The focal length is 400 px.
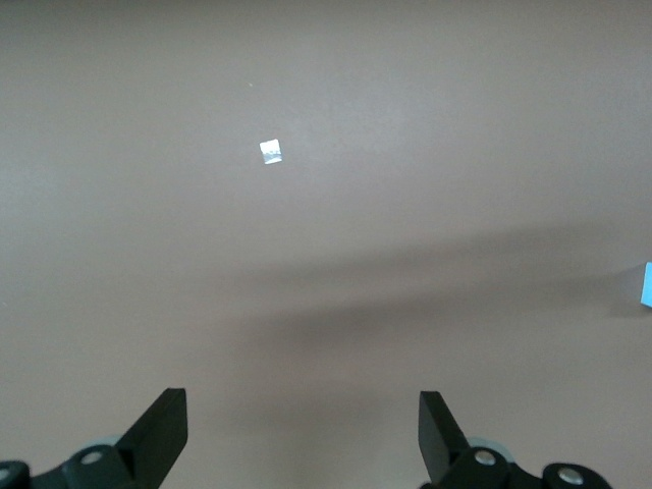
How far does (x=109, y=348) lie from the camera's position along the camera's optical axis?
0.61 metres

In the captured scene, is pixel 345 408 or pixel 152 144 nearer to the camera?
pixel 152 144

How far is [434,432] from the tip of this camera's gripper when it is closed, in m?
0.06

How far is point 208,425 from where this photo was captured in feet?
2.06

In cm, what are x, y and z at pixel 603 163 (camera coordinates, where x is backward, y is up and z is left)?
(-54.2, 11.8, -38.0)

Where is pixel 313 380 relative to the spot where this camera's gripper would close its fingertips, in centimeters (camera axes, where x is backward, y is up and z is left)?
(-44.5, -14.1, 1.4)

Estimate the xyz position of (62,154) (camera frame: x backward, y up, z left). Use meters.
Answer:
(-0.565, 0.137, 0.385)

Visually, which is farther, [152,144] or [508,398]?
[508,398]

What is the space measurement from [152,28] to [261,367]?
50.8 centimetres

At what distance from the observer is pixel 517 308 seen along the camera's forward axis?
0.58m

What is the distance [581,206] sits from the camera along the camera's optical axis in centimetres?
55.3

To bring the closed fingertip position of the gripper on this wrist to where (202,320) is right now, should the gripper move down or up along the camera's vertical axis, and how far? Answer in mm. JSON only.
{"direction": "down", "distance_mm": 46}

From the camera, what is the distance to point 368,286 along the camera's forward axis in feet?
1.91

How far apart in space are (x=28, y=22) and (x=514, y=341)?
0.82 metres

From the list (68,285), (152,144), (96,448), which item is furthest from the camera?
(68,285)

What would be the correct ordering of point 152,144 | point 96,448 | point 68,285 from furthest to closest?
point 68,285 → point 152,144 → point 96,448

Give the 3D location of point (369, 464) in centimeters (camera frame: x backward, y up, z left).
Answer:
(-62.9, -34.5, -6.4)

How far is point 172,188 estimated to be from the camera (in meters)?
0.57

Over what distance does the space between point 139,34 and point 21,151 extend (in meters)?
0.24

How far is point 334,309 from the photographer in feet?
1.93

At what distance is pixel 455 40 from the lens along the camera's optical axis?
52.2 centimetres

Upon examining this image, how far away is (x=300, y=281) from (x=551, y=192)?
37.9cm

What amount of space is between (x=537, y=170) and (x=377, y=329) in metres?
0.32

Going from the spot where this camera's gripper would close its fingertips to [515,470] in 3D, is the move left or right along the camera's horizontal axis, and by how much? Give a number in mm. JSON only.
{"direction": "right", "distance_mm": 60}

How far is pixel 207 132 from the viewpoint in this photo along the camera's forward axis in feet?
1.81

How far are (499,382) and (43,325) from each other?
711 mm

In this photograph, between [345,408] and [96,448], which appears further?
[345,408]
